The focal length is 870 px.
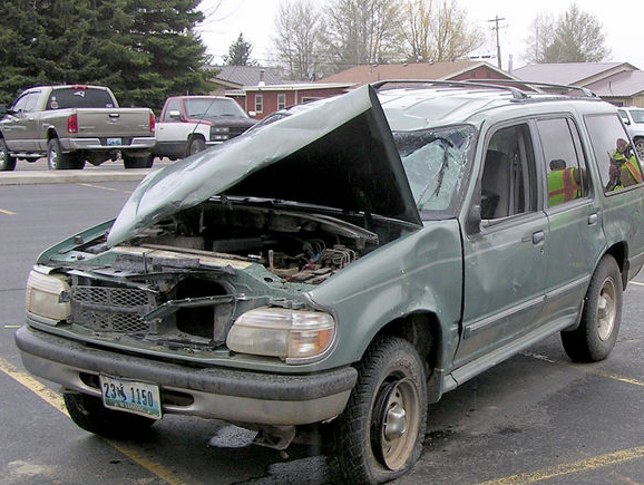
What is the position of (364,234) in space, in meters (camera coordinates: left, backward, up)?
(-0.21, -4.24, 0.04)

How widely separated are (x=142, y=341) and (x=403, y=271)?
123 cm

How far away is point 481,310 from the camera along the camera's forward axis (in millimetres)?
4610

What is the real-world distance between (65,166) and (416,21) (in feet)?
198

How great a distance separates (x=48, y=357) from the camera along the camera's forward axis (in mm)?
4066

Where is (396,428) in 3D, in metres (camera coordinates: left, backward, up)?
(-0.35, -4.06, -0.87)

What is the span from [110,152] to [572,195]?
15.6 meters

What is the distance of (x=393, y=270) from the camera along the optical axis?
3952 mm

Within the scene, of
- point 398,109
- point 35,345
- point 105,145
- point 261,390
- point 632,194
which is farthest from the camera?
point 105,145

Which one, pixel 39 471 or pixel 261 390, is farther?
pixel 39 471

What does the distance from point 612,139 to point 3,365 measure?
4572mm

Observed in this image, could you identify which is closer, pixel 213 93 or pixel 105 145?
pixel 105 145

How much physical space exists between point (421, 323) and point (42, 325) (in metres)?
1.86

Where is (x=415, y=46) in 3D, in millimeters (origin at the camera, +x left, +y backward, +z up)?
(-8170, -76074, 17216)

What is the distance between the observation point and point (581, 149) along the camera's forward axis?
5.83m

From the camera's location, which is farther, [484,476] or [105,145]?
[105,145]

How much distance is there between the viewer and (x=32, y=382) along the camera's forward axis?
17.9 ft

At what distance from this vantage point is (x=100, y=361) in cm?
385

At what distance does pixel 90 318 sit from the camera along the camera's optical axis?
403 centimetres

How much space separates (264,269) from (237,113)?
18.6 m

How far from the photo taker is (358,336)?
146 inches

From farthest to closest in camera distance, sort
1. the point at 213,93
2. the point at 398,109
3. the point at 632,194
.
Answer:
the point at 213,93
the point at 632,194
the point at 398,109

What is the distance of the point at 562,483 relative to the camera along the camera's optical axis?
4120mm
